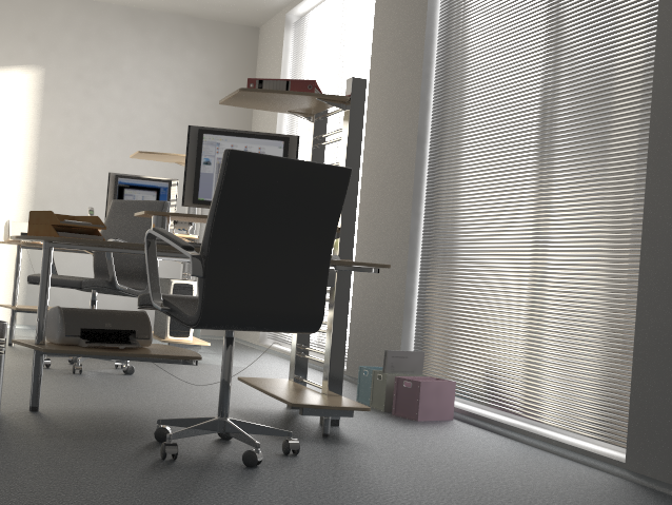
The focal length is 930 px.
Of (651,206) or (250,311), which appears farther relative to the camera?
(651,206)

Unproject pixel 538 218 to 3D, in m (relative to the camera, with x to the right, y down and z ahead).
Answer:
(0.93, -0.16, 4.40)

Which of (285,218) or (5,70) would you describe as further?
(5,70)

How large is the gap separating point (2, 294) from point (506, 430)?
5255 millimetres

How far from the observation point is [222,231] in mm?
3049

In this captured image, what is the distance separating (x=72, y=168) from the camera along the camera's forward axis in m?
8.26

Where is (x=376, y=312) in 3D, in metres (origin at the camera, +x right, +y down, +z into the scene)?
(0.25, 0.37, 5.84)

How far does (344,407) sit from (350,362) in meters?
2.32

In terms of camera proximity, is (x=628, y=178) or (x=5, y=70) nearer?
(x=628, y=178)

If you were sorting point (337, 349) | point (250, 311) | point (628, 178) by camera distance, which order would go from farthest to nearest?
1. point (337, 349)
2. point (628, 178)
3. point (250, 311)

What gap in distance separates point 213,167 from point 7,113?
451 cm

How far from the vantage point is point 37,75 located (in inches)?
321

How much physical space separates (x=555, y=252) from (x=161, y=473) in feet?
7.06

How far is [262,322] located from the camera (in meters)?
3.18

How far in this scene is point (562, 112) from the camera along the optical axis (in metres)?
4.31

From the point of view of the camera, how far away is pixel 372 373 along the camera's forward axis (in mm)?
4963

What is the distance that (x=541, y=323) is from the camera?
170 inches

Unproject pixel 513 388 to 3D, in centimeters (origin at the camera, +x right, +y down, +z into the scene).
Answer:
(84, 64, 449)

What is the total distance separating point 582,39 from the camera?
4.20 m

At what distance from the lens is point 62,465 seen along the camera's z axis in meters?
2.89

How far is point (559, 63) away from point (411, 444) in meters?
1.86

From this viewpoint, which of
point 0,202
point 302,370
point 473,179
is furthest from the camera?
point 0,202

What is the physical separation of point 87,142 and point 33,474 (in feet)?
19.6
